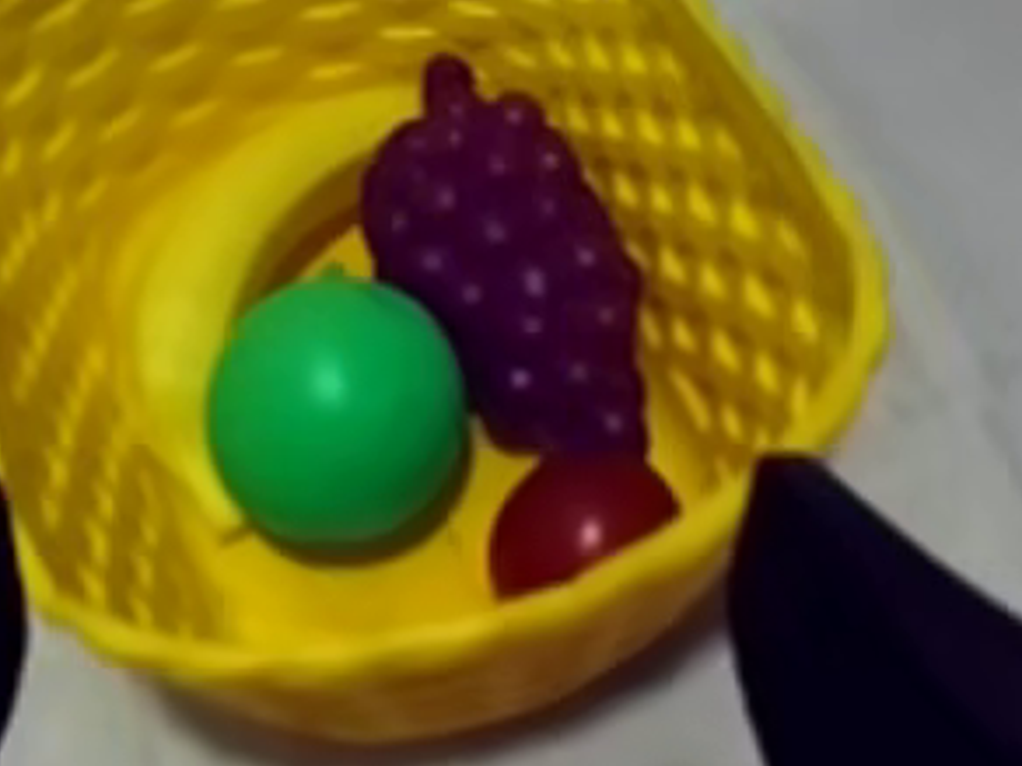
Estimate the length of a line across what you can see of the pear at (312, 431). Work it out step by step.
Actual size ≈ 6.3 cm
Opposite edges: (217, 473), (457, 367)
Size in pixels = √((457 − 217)² + (473 − 367)²) = 262 px
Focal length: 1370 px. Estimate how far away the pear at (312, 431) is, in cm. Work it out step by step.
Distance = focal length × actual size ÷ size in pixels = 1370 × 6.3 ÷ 262 = 32.9 cm
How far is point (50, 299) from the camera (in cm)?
33.9
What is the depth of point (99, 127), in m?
0.376
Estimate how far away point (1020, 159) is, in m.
0.407
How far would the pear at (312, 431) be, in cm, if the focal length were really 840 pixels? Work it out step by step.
Distance = focal length × actual size ÷ size in pixels = 840 × 6.3 ÷ 262 = 20.2 cm
